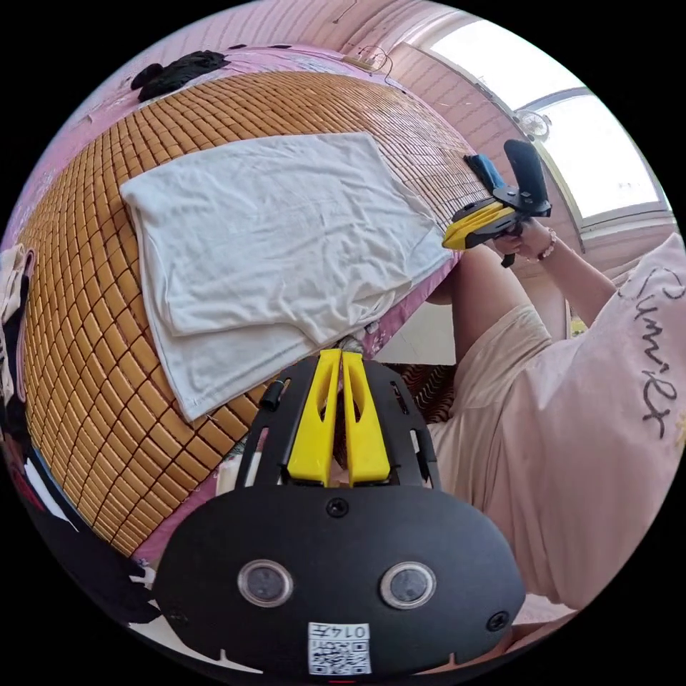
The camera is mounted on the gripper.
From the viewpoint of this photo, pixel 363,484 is 6.0 cm away.
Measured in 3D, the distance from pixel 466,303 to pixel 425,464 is 40.9 cm.
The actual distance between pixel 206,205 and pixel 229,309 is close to 14.6 cm.
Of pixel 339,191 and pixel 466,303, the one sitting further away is pixel 466,303.
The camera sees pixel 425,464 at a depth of 6.3 cm.
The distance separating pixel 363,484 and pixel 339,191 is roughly 34.3 cm.
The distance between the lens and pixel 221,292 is 18.3 cm.
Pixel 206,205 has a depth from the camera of 17.3 cm.
